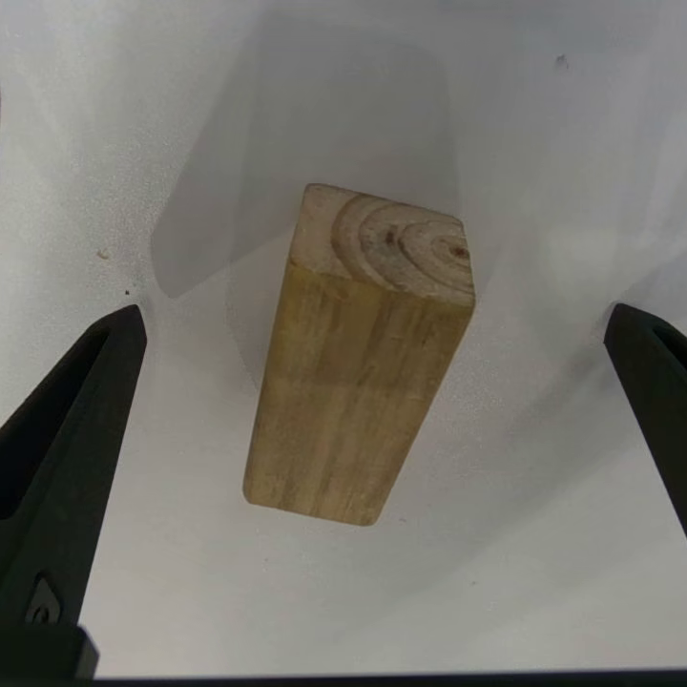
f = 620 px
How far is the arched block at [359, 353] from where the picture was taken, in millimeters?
100

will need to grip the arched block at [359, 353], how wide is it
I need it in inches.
1.1

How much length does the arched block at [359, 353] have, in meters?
0.065

